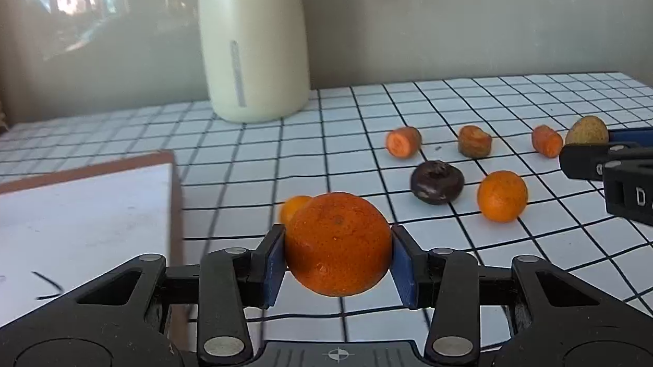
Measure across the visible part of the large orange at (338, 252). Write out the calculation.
Real span ≈ 3.7 cm
Endpoints: (338, 192), (338, 296)
Apparent span = 296 - 192 = 104 px
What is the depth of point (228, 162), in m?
0.385
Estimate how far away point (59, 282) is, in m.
0.222
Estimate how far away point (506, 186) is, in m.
0.263
